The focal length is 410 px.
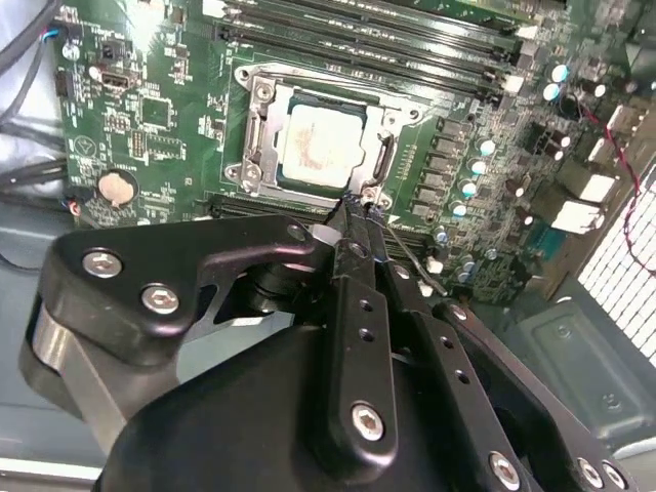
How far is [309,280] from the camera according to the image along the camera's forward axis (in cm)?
11.2

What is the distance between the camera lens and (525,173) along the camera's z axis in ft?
0.80

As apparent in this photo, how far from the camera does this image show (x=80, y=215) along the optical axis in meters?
0.23

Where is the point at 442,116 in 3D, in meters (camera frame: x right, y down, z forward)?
(0.064, -0.071, 0.225)

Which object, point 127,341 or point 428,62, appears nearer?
point 127,341

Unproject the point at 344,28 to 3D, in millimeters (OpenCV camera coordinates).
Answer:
(9, -106, 199)

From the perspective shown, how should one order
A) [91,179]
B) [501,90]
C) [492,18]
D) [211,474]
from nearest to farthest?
[211,474] → [492,18] → [501,90] → [91,179]

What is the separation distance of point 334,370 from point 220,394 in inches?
0.75

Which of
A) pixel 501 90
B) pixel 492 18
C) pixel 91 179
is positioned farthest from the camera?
pixel 91 179

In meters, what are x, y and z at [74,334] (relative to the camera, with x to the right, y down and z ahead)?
(-0.042, 0.015, 0.068)

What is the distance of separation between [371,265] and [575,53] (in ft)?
0.59

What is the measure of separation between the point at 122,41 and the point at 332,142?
4.64 inches

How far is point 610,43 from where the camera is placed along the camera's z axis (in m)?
0.21

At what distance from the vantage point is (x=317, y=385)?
73 mm

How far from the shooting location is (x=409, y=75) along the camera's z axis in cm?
21.2

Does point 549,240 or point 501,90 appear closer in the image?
point 501,90

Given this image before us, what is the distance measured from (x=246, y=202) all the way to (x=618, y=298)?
8.34 inches

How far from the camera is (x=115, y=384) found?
6.4 centimetres

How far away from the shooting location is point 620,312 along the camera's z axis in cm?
20.6

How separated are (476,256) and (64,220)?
27.6 centimetres

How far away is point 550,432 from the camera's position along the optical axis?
84mm

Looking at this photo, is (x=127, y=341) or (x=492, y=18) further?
(x=492, y=18)

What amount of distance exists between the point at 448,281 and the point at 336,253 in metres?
0.19
